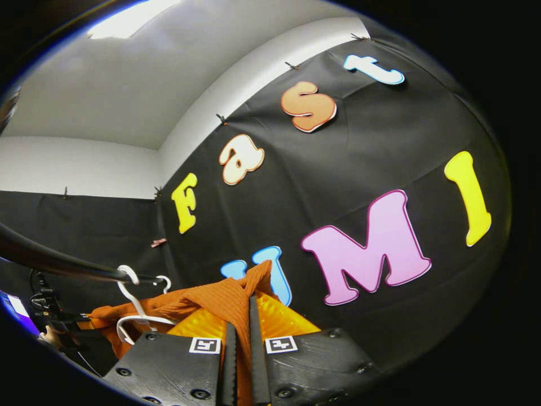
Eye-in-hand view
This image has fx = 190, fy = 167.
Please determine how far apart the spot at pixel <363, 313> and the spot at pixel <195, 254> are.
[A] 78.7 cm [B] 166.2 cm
[A]
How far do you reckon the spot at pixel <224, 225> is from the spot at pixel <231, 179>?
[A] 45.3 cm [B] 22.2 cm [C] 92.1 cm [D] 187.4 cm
[B]
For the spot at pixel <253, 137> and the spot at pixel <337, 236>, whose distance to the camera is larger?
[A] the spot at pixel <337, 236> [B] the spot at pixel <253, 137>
[B]
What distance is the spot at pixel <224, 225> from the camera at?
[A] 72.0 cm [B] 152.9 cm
[A]
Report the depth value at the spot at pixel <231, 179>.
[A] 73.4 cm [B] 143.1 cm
[A]
